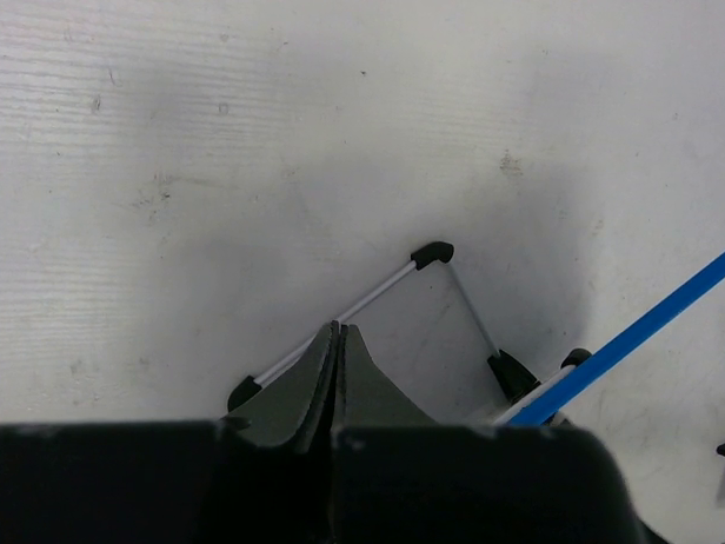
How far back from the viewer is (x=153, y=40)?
0.626 ft

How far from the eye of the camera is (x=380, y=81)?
23.3cm

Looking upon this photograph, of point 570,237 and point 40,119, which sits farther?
point 570,237

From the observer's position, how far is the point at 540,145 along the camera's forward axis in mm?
283

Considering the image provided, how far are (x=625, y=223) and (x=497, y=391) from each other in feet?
0.500

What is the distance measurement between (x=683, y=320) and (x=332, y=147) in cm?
35.1

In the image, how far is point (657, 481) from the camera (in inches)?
18.46

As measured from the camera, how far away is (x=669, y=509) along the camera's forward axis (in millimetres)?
498

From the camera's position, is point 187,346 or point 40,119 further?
point 187,346

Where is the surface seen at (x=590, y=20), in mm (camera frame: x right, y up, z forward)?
(132, 145, 268)

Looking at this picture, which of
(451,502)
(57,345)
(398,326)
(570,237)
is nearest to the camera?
(451,502)

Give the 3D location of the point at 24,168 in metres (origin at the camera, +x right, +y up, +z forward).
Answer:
(-0.139, 0.042, 0.188)

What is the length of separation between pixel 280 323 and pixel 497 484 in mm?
229

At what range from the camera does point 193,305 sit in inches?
9.12

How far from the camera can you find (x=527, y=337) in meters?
0.330

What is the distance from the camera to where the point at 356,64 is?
0.225 m

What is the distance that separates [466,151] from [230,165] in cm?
13.1

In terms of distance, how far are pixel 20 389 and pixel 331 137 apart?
0.625 feet

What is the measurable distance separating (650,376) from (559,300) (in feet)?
0.503

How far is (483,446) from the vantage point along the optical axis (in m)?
0.031

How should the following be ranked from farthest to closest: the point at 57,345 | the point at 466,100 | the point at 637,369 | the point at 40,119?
1. the point at 637,369
2. the point at 466,100
3. the point at 57,345
4. the point at 40,119

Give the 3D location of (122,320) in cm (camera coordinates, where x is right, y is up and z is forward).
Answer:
(-11.6, -2.4, 22.1)
